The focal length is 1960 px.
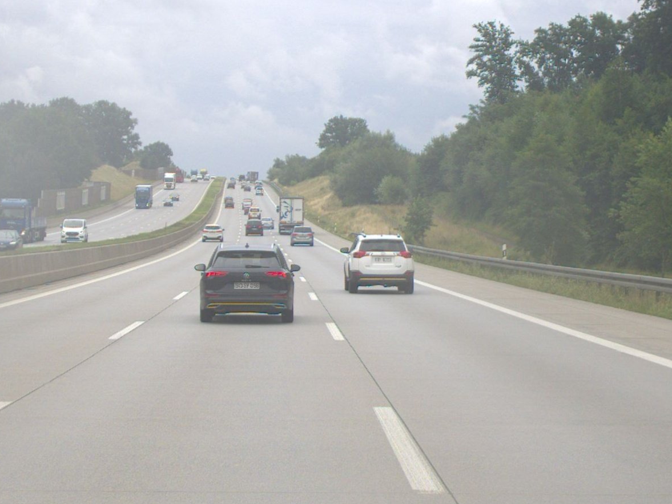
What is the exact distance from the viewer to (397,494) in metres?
11.9

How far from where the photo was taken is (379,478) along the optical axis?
12746 millimetres

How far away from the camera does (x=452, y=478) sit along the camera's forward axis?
505 inches

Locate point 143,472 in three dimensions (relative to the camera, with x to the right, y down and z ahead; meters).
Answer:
(-1.28, 1.45, 12.91)

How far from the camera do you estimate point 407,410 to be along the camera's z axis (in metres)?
17.7

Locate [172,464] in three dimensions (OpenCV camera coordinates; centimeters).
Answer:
(-113, 145, 1340)

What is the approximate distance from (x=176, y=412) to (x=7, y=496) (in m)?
5.73

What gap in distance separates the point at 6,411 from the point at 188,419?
1.70m

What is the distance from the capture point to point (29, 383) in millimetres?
20625

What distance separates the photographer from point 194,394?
19226mm

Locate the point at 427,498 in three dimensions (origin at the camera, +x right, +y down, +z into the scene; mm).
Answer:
(554, 1488, 11883)

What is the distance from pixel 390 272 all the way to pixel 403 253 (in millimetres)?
620

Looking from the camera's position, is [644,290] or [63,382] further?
[644,290]

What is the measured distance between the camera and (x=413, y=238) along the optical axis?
5281 centimetres

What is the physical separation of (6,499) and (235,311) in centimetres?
2179

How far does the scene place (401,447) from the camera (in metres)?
14.6

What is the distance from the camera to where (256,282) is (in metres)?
33.2

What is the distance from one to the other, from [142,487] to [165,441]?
280 centimetres

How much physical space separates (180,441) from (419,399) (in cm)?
462
